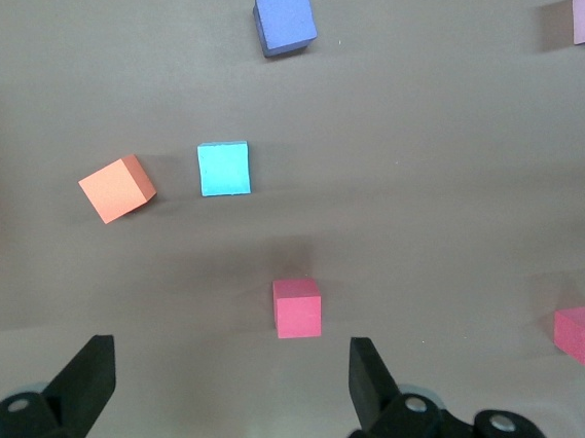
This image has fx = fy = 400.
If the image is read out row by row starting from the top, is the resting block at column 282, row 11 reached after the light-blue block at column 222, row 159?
No
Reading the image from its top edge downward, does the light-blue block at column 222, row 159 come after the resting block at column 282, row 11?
Yes
